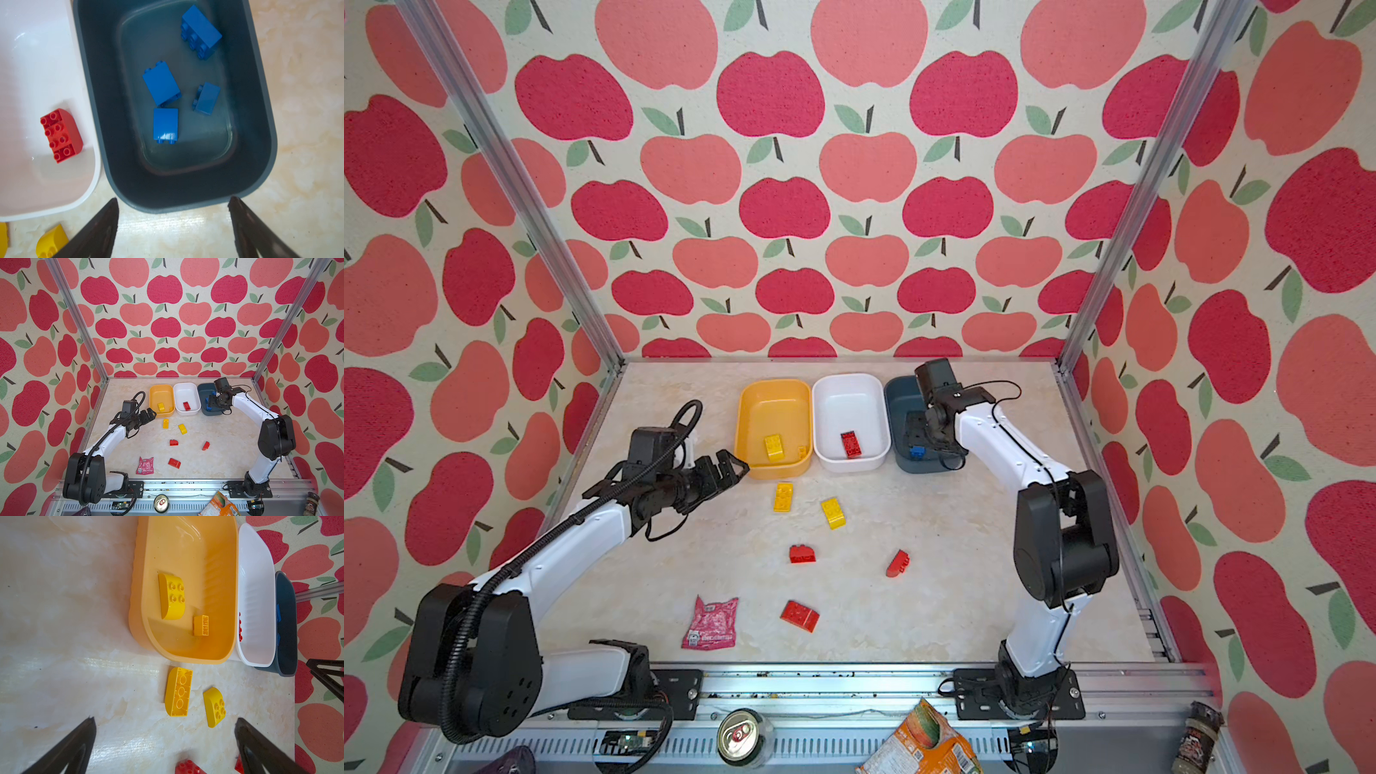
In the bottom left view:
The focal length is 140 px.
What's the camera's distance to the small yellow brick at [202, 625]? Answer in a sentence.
That's 24.4cm.
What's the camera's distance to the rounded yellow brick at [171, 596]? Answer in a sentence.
That's 20.3cm.
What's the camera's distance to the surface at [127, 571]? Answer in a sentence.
That's 19.0cm.
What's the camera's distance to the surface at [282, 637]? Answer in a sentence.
That's 45.6cm.
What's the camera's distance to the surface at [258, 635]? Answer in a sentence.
That's 35.3cm.
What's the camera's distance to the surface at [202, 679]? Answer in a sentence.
That's 27.8cm.
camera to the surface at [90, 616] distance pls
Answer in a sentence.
That's 16.1cm.
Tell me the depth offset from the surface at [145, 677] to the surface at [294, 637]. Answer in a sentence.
That's about 23.4cm.
